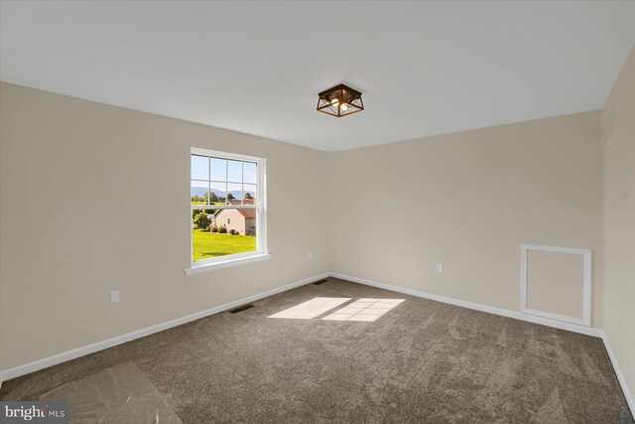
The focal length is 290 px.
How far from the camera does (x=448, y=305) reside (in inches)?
155

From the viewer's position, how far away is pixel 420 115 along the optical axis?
3193mm

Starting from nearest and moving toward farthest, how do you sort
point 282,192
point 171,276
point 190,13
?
point 190,13, point 171,276, point 282,192

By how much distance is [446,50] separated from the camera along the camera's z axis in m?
1.83

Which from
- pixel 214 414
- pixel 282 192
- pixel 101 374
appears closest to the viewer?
pixel 214 414

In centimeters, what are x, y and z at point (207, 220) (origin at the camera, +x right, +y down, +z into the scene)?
(-145, 12, 379)

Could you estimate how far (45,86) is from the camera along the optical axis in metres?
2.39

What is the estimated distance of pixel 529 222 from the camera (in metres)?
3.38

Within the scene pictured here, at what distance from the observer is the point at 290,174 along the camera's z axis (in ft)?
15.5

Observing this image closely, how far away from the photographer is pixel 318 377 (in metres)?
2.34

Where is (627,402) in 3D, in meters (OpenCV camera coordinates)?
(2.18, 1.34, 2.01)

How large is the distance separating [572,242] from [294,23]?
3.57 meters

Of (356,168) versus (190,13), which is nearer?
(190,13)

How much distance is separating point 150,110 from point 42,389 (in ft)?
8.50

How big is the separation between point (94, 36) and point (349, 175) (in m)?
3.97

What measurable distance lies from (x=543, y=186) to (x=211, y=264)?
162 inches

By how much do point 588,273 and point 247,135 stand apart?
436 cm

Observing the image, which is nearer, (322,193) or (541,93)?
(541,93)

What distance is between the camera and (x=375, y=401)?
6.74 feet

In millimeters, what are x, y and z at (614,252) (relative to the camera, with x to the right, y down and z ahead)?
(2556, 350, 2459)

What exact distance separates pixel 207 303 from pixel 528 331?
374 cm

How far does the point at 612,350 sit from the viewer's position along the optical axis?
254 cm

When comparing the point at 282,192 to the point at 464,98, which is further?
the point at 282,192
